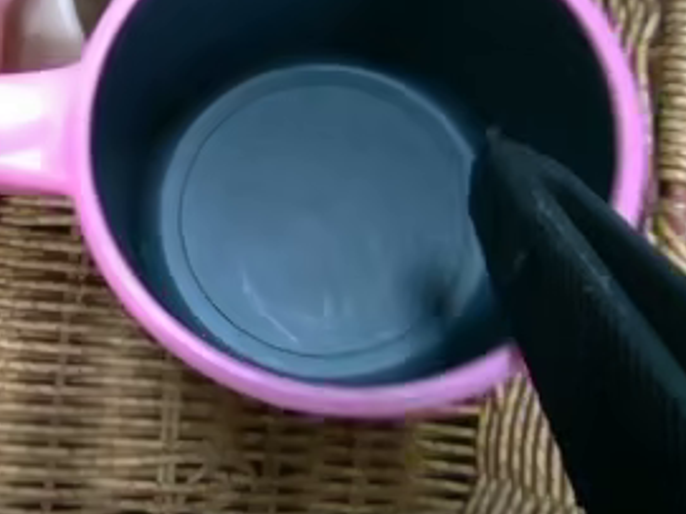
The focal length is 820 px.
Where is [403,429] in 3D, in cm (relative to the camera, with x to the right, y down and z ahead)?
(1.5, 4.8, 24.2)

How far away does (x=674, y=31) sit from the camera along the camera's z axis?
20.5 centimetres

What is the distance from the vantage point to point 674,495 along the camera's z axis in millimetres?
90

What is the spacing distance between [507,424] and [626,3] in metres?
0.11

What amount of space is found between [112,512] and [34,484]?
22mm

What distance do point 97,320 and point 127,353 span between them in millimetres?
12

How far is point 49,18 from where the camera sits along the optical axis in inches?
5.63

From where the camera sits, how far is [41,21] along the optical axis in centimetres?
14.3

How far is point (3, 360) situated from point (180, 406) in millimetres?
48

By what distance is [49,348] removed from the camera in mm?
201

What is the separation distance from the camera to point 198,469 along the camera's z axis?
218mm

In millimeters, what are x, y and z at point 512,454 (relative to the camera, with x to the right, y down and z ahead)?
(42, 51, 233)

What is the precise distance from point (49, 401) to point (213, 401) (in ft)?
0.14

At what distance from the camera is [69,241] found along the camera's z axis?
20.3 centimetres

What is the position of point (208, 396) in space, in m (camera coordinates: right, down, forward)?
(-0.036, 0.037, 0.219)

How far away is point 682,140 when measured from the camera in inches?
7.97

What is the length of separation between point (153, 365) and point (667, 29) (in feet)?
0.48

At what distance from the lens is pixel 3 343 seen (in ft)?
0.64
